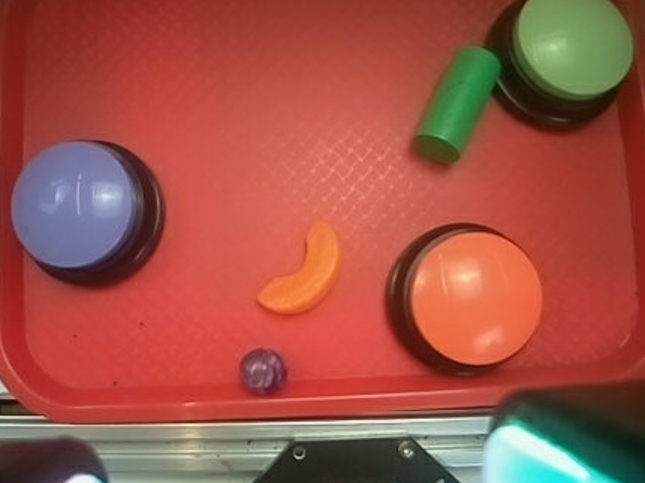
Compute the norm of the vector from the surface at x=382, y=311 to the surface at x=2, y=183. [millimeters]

I'd say 241 millimeters.

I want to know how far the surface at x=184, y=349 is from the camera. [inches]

The surface at x=184, y=349 sits about 11.2 inches away.

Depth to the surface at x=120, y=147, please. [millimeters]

Depth: 299 millimeters.

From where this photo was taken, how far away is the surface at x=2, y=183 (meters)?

It's about 0.287 meters away.

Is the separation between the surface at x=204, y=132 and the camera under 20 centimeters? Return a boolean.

false

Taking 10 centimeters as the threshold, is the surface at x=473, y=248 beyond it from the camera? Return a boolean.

true

